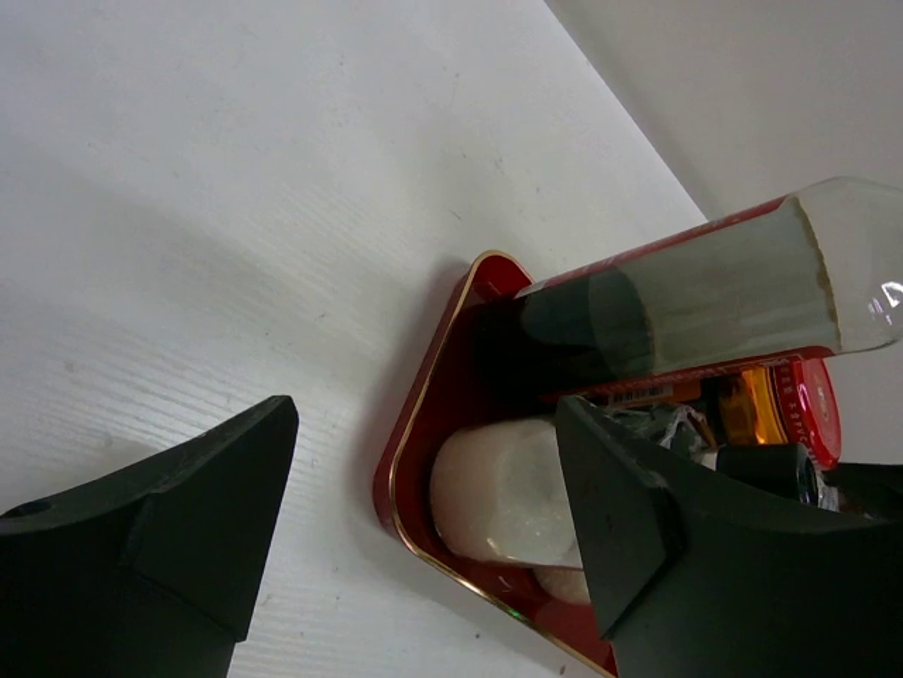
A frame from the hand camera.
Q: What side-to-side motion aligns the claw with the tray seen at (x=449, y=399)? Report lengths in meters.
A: 0.009 m right.
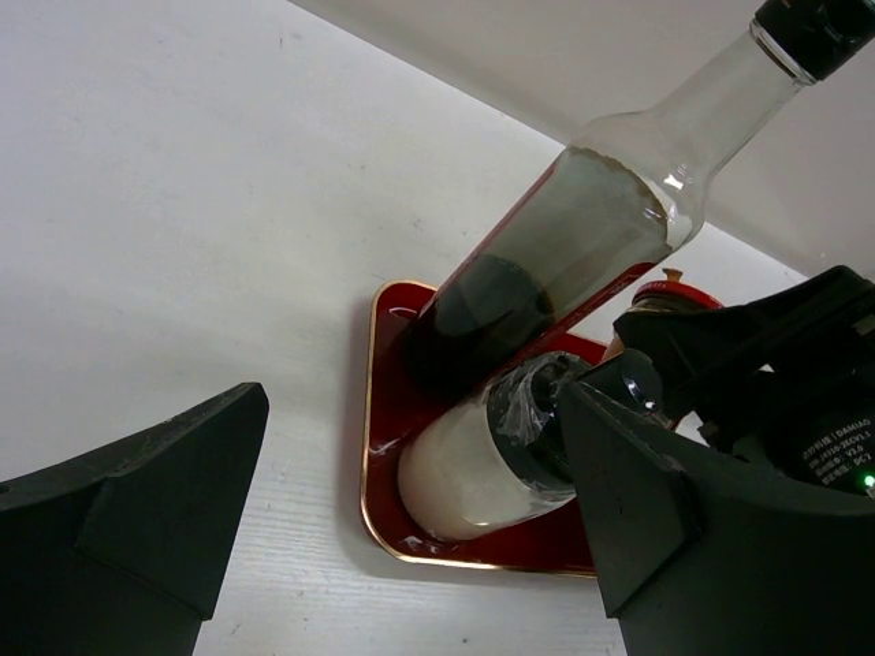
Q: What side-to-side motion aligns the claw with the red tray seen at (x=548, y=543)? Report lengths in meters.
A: 0.076 m right.
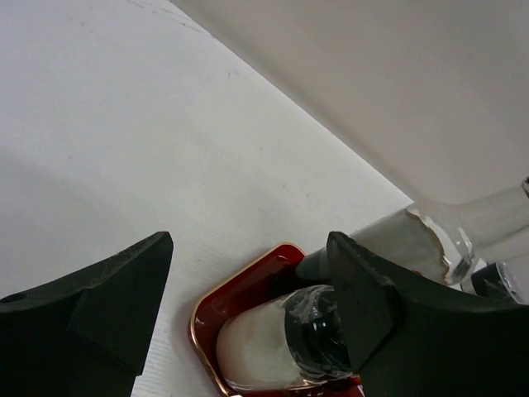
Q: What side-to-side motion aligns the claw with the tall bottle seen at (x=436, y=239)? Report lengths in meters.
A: 0.129 m right.
